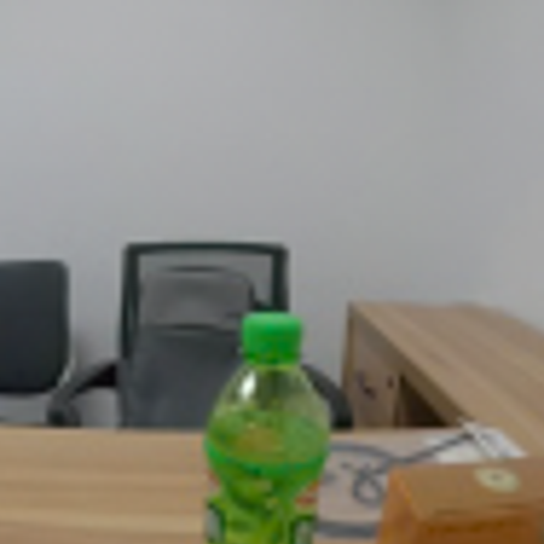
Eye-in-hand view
Where in the image do you see the bottle, and how far from the camera (in feet)? If something is missing from the image, reply N/A. (269, 483), 0.8 feet
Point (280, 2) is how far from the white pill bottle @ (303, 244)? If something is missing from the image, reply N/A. N/A
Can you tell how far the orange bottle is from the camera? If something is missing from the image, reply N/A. N/A
